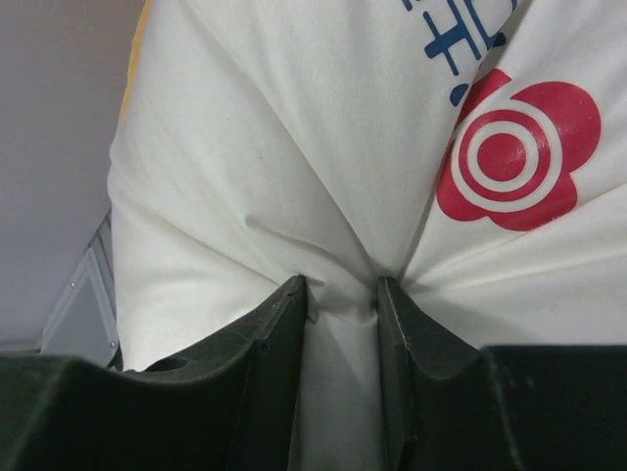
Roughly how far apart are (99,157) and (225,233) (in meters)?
0.50

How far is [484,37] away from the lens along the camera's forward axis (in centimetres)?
13.0

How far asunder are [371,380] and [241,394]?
2.81 inches

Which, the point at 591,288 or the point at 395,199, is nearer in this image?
the point at 591,288

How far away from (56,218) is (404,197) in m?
0.61

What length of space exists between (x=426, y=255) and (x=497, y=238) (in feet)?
0.08

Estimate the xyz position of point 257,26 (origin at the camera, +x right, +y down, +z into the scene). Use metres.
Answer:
(-0.020, -0.075, 0.155)

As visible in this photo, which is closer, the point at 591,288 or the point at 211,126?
the point at 591,288

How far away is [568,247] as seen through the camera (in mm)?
121

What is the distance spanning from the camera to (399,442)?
70mm

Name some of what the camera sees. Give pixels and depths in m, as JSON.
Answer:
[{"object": "red round logo", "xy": [515, 153], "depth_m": 0.129}]

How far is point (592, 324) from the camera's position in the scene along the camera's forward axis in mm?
113

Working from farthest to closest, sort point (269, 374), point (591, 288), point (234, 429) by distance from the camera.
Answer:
point (591, 288)
point (269, 374)
point (234, 429)

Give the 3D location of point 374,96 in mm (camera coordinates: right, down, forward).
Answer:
(21, -46, 140)

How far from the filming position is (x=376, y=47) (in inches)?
5.45

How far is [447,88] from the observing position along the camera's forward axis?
0.443ft

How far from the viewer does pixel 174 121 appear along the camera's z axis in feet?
0.57

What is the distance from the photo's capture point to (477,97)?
13.4 centimetres
